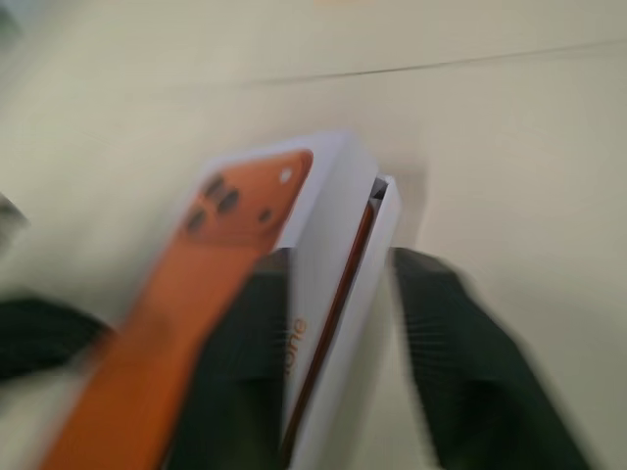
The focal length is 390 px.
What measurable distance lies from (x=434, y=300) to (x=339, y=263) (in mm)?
62

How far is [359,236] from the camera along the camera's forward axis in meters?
0.14

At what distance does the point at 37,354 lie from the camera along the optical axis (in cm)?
13.2

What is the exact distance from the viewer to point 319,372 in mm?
120

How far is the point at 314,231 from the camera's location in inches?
5.06

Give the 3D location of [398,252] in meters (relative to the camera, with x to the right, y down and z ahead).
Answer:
(0.022, 0.004, 0.096)

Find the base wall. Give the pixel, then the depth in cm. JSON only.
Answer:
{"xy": [384, 240], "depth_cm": 15.7}

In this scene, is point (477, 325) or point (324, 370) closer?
point (477, 325)

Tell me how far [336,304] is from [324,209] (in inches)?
1.29

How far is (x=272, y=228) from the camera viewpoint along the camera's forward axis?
13.0 cm

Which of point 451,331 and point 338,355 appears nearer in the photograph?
point 451,331

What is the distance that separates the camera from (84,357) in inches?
5.29

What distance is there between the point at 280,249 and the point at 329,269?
0.083 feet

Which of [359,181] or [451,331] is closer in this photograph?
[451,331]

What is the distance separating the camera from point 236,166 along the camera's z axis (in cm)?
16.8

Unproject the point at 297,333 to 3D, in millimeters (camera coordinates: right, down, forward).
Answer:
(-3, 30, 116)

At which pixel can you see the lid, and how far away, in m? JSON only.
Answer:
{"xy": [324, 225], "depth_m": 0.133}

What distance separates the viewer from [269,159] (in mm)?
157

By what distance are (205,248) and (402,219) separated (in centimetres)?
8.6
